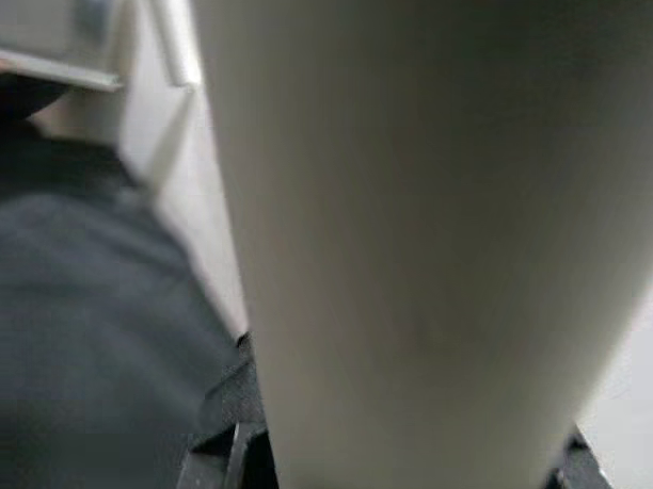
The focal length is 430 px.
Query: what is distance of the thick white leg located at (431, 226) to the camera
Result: 2.2 in from the camera.
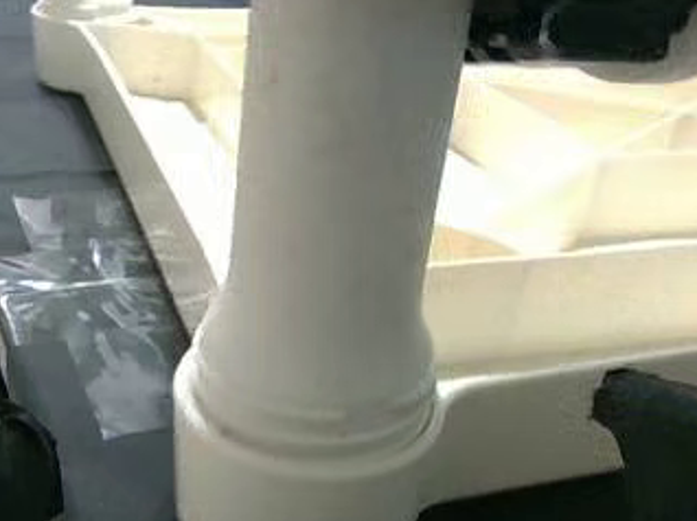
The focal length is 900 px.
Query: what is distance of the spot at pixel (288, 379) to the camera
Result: 6.6 in from the camera.
